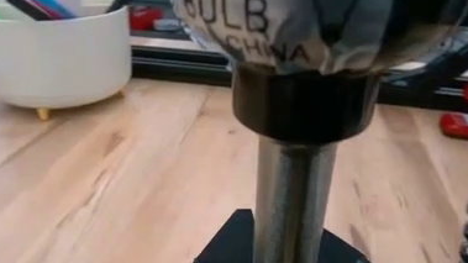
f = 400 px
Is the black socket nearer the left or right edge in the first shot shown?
right
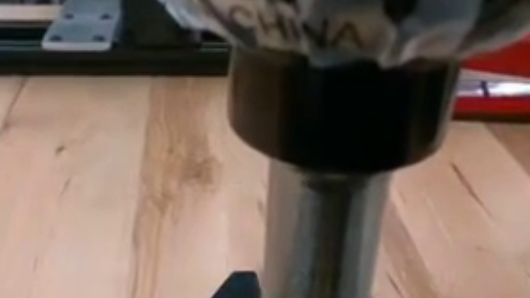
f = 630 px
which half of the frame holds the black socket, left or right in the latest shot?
right
